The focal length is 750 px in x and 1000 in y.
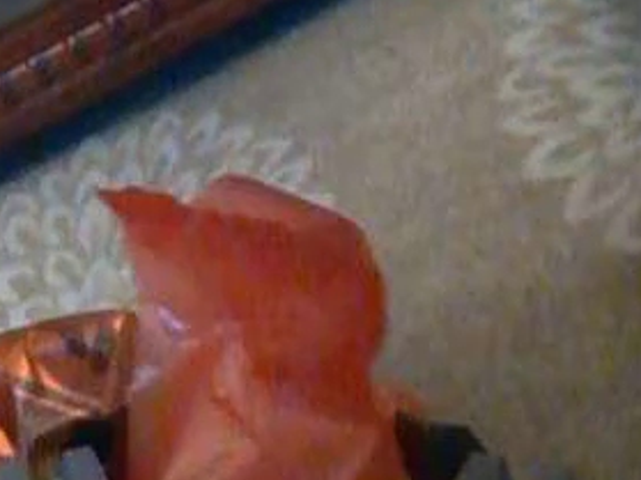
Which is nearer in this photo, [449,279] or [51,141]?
[449,279]

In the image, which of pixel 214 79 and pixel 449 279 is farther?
pixel 214 79

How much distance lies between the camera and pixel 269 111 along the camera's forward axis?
0.782m

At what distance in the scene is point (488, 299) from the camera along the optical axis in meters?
0.586

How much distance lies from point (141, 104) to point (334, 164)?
26.6 centimetres

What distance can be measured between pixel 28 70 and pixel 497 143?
1.448 feet

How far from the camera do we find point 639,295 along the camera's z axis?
557mm

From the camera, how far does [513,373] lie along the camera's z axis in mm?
546

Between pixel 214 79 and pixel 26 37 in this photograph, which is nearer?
pixel 26 37

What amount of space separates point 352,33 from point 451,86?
14.0 centimetres

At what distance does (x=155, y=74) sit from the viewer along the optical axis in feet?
2.862

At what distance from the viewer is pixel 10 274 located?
2.419 feet

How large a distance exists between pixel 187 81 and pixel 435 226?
1.156 ft

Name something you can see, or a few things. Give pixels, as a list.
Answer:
- garbage bag [233, 318]

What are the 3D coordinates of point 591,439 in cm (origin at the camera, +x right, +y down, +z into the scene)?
(16.9, 9.4, 50.7)

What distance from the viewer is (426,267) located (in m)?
0.617

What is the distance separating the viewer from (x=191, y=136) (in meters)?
0.792

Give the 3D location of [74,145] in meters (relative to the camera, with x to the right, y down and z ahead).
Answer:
(-0.285, -0.082, 0.834)
